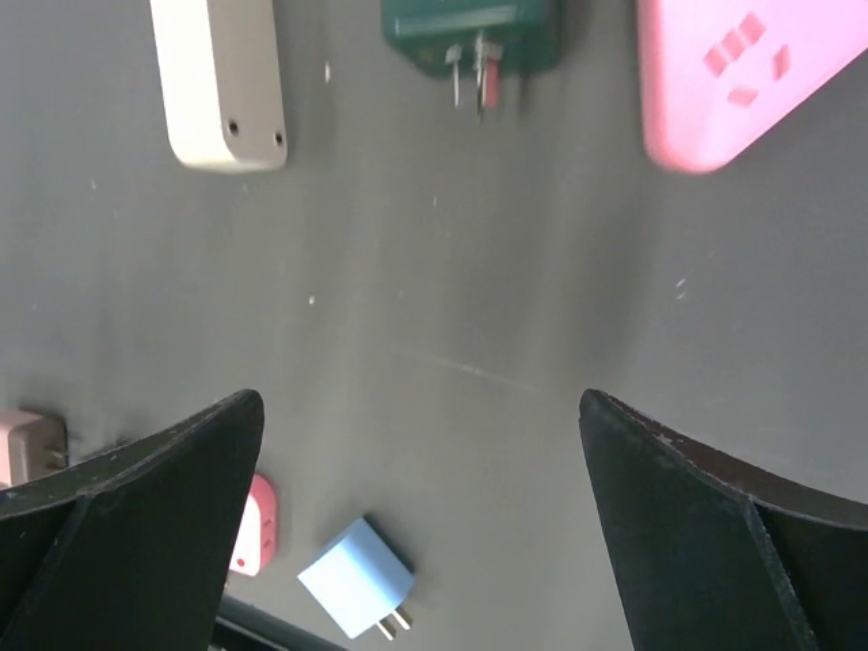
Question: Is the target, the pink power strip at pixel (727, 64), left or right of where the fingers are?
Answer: Right

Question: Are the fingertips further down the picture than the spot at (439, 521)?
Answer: No

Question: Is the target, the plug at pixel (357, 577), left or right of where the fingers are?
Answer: Left

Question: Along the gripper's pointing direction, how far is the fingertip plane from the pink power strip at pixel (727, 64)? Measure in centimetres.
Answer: 9.3cm

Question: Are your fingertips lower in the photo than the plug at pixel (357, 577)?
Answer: No

